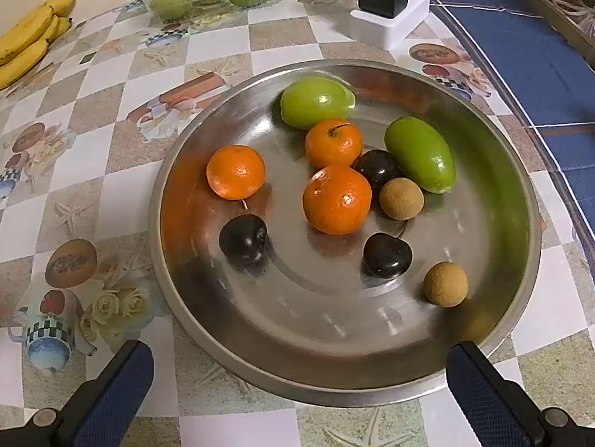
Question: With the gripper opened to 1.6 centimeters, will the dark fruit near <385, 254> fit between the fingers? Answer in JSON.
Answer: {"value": false}

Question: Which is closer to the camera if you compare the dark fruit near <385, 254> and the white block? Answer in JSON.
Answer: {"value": "dark fruit"}

